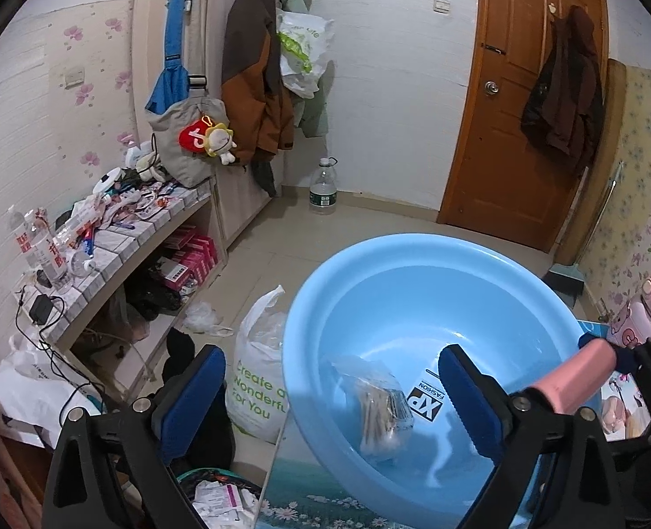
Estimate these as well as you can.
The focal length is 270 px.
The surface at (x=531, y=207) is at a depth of 1.290 m.
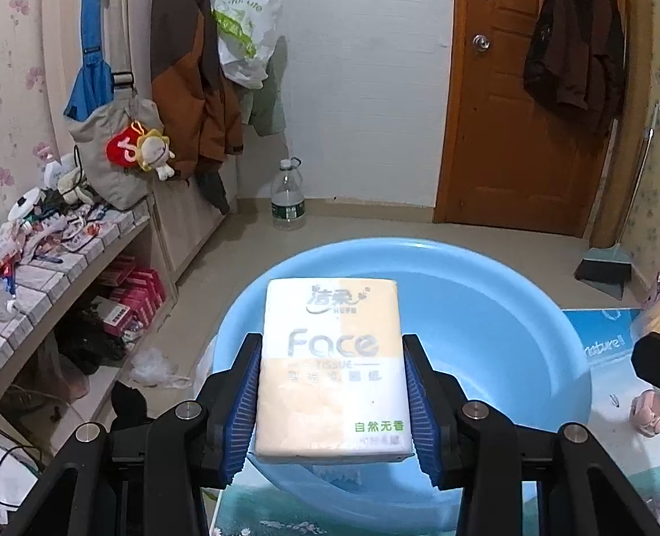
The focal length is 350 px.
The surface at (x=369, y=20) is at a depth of 1.182 m.
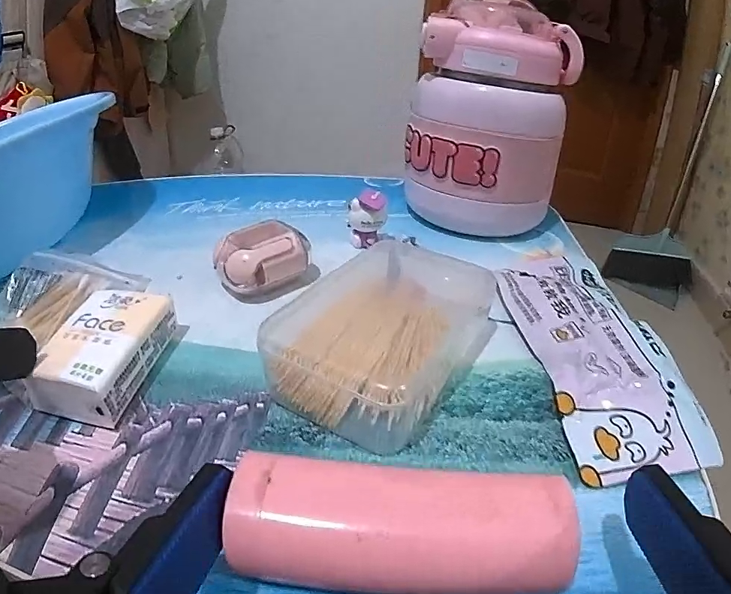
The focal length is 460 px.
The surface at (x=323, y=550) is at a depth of 0.096 m.
